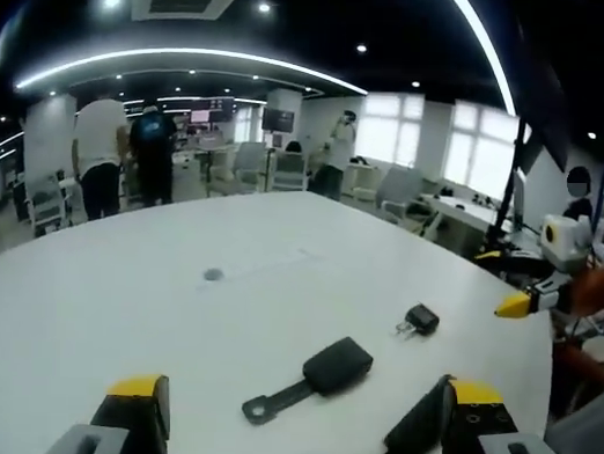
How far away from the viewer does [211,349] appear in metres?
0.27

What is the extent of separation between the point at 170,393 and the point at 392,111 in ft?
17.13

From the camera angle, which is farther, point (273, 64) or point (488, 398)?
point (273, 64)

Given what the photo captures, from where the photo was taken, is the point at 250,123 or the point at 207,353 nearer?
the point at 207,353

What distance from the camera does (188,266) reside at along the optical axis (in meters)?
0.45

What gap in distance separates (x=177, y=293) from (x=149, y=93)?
6366 millimetres

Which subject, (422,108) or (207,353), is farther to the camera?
(422,108)

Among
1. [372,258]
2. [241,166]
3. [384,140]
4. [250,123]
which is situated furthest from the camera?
[250,123]

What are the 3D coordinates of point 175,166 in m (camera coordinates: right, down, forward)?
(-1.541, -0.803, 2.687)

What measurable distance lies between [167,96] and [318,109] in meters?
3.83

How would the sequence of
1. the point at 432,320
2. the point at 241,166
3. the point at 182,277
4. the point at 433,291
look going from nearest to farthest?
the point at 432,320
the point at 182,277
the point at 433,291
the point at 241,166

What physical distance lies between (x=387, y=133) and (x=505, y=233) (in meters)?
4.34

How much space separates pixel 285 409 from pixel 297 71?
216.54 inches

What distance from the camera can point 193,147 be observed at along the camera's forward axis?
3.09 m

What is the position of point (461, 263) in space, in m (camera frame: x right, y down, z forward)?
(0.486, 0.092, 0.631)

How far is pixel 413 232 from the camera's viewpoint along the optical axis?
232.7 centimetres

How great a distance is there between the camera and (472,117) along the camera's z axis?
3.12 m

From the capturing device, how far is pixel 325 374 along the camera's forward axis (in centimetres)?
22.8

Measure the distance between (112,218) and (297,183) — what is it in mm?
2698

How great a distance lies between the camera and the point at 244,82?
5125mm

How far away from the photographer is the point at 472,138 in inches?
125.48

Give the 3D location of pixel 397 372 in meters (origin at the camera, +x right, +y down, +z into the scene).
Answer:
(0.125, 0.182, 0.257)

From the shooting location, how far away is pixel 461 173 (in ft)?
11.30
